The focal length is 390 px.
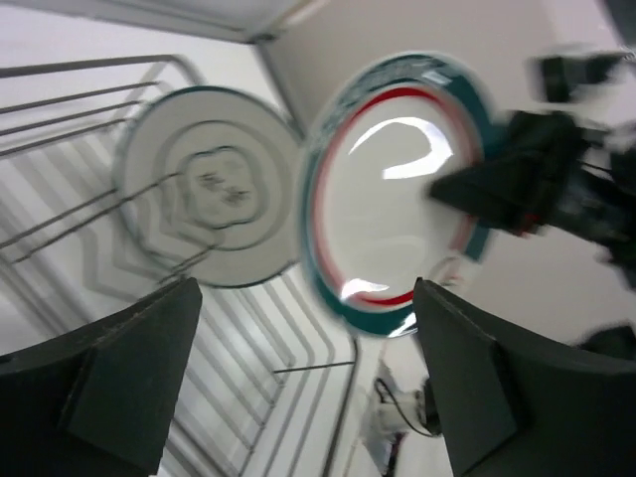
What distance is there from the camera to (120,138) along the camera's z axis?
426 mm

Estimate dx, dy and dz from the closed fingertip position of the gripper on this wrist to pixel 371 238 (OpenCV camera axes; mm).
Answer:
(41, -19, 122)

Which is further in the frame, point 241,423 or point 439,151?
point 241,423

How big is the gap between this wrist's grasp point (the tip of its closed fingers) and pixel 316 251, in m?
0.09

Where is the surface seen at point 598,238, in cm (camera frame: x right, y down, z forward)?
(25.8, -0.1, 35.8)

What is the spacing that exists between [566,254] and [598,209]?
26.23 inches

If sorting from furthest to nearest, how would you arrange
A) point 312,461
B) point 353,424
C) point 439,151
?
point 353,424 > point 312,461 > point 439,151

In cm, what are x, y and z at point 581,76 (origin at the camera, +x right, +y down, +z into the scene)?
(20.8, -13.0, 30.8)

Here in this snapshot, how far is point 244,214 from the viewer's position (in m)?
0.39

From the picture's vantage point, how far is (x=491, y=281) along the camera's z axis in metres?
1.00

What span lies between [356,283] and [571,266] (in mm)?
862

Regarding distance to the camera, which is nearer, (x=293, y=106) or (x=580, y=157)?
(x=580, y=157)

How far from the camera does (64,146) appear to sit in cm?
36.4

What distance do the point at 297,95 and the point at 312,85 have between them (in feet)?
0.16

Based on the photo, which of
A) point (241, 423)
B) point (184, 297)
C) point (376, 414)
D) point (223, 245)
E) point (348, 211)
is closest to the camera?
point (184, 297)

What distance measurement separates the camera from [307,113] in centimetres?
105.0

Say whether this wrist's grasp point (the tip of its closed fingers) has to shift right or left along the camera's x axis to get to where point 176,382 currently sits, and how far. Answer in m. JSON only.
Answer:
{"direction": "left", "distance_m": 0.040}

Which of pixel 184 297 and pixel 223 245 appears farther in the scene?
pixel 223 245

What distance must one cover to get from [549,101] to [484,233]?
0.422ft

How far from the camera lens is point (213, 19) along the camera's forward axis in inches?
29.23

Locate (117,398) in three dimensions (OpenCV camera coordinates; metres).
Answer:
(-0.047, 0.037, 0.089)

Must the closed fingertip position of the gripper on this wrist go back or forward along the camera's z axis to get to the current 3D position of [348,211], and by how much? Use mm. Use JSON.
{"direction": "forward", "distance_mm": 105}

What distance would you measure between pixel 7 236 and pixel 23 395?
0.31 metres

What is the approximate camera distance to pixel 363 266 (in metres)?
0.27

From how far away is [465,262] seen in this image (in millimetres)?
320

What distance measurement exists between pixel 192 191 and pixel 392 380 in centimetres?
61.6

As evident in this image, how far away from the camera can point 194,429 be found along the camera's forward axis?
383mm
